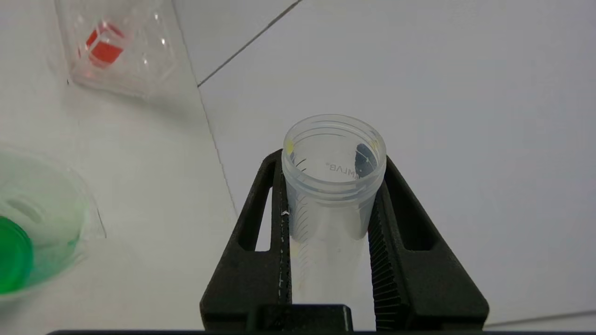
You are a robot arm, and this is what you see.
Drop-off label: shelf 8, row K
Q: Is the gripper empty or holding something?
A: The gripper is holding something between its fingers.
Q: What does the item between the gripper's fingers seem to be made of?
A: Clear plastic
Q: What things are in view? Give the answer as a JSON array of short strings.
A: ["black gripper", "clear cylindrical container", "clear container with a red item", "see-through container with a green item", "white surface"]
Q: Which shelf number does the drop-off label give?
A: Shelf 8
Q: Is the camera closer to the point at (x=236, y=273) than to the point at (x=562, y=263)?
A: Yes
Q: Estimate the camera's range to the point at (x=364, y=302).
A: 32.5 centimetres
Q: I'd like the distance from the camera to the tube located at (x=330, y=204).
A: 13.1 centimetres
